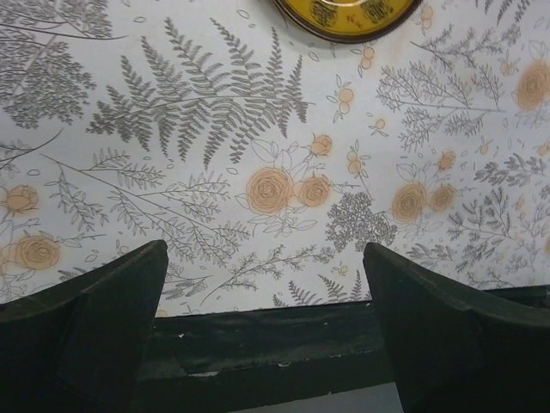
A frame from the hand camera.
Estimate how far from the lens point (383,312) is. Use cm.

About 12.6 cm.

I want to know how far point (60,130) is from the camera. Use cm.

About 21.5 cm.

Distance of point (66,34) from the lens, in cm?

About 20.0 cm.

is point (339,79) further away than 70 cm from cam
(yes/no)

No.

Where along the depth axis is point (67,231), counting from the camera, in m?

About 0.237 m.

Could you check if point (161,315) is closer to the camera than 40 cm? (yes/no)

Yes.

